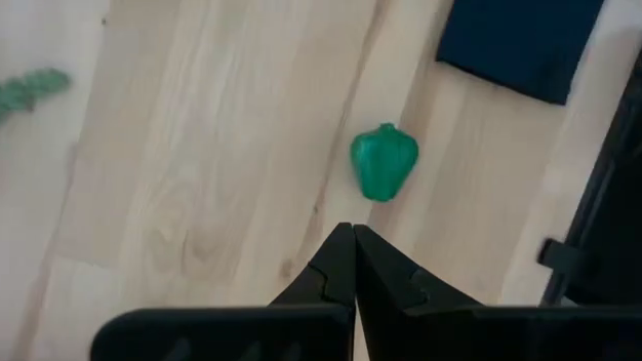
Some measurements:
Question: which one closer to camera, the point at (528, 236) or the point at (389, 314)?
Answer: The point at (389, 314).

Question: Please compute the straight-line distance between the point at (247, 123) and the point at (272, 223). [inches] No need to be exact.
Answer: About 3 inches.

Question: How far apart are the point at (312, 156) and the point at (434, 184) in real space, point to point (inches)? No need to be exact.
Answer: About 4 inches.

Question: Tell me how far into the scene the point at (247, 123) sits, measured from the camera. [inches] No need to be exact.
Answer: About 10 inches.

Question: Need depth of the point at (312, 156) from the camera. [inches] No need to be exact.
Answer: About 11 inches.

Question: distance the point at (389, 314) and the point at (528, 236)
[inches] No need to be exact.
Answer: About 12 inches.

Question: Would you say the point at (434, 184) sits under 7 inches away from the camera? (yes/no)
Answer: No.

